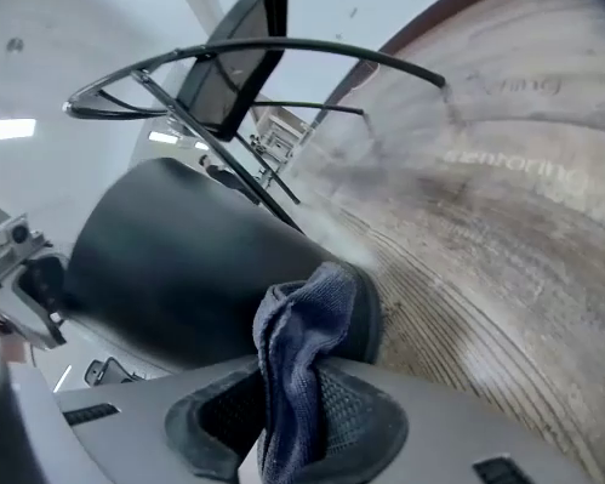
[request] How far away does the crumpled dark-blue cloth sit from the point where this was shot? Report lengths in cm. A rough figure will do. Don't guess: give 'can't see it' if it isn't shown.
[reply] 9
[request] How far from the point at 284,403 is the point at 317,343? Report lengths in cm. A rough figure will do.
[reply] 4
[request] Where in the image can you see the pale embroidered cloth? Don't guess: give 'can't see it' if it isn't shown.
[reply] can't see it
